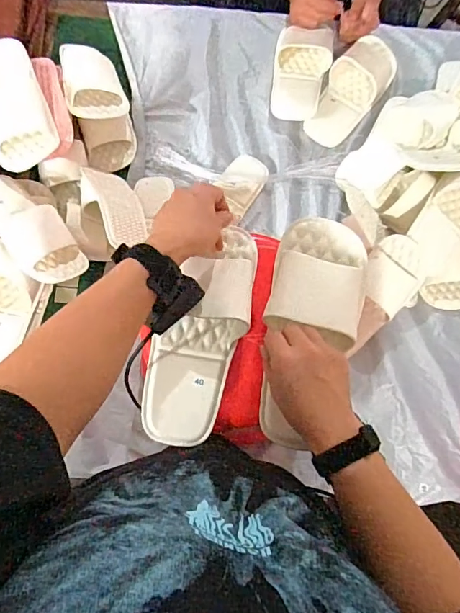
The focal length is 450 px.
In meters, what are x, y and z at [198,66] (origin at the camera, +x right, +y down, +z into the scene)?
(-0.068, -0.495, 0.961)

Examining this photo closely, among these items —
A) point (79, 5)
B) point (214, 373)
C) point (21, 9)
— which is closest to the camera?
point (214, 373)

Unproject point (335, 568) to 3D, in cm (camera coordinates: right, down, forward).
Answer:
(6.3, 15.7, 26.2)

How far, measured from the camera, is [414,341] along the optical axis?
821 millimetres

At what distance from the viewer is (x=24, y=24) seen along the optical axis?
0.877 m

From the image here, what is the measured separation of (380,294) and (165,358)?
412 mm

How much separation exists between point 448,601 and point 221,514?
8.38 inches

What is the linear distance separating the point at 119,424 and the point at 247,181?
1.687 ft

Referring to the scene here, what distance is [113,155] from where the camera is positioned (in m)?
0.884

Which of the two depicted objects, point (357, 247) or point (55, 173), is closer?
point (357, 247)

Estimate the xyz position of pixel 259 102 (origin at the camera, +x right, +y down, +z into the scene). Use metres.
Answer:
(0.058, -0.413, 0.947)

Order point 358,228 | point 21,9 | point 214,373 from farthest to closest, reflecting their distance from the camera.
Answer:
point 21,9, point 358,228, point 214,373

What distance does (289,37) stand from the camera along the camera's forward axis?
0.990 m

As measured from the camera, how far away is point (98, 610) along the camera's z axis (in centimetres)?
19.4

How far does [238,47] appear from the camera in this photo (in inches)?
38.71

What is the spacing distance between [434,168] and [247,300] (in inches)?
19.80

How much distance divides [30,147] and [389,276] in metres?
0.640

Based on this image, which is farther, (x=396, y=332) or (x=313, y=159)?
(x=313, y=159)

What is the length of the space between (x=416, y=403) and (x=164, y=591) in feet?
2.211

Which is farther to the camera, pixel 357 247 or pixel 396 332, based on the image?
pixel 396 332

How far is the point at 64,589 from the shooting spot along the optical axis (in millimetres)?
198

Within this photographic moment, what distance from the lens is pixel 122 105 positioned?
0.831 meters

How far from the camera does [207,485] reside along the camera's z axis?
33.9cm
